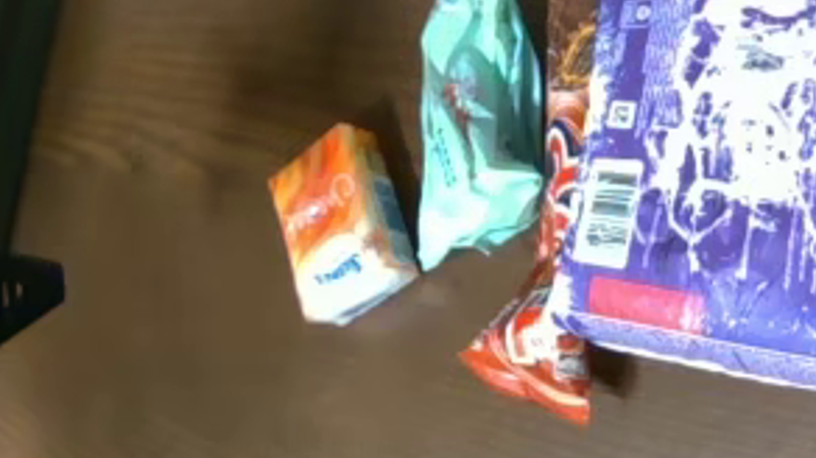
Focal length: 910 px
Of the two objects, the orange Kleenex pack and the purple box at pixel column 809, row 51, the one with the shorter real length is the orange Kleenex pack.
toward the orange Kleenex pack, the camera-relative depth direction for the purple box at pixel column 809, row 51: farther
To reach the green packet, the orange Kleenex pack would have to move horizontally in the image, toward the right.
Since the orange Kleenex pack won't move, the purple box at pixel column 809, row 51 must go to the left in the image to meet it.
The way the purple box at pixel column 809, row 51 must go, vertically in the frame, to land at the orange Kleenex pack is down.
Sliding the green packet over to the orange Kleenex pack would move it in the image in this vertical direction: down.
